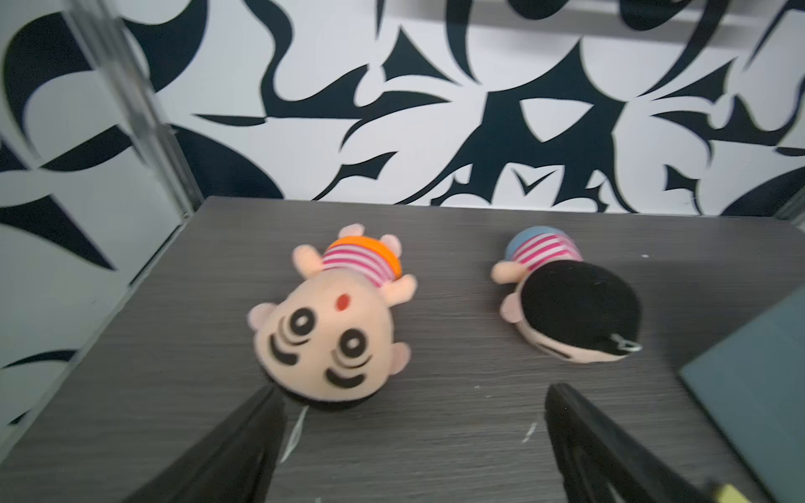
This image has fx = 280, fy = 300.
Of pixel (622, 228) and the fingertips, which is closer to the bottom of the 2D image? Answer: the fingertips
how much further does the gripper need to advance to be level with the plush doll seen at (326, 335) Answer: 4.0 in
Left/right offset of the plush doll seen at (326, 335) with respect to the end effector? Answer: 2.5 in left
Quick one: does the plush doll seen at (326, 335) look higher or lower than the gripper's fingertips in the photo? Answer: higher
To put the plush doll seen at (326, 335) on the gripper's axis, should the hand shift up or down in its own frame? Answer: down
